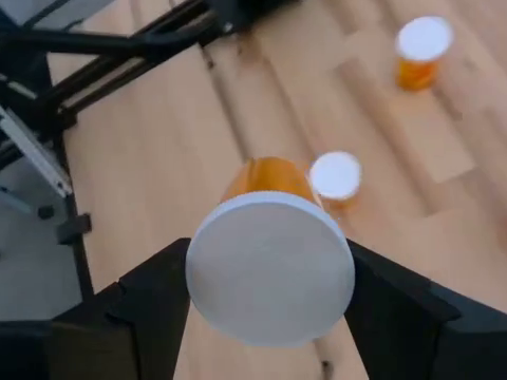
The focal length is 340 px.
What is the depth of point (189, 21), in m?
0.492
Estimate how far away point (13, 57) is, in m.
0.434
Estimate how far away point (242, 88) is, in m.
0.450
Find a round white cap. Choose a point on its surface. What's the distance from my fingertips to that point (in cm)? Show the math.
Where the fingertips would meet: at (267, 250), depth ≈ 10.9 cm
Round white cap: at (336, 168), depth ≈ 31.7 cm
Forward = object depth - fingertip depth = 31.7 - 10.9 = 20.8 cm
Right of the fingertips ≈ 8.4 cm
Down from the fingertips ≈ -4.1 cm
Distance = √(forward² + right² + down²) = √(20.8² + 8.4² + (-4.1)²) = 22.8 cm
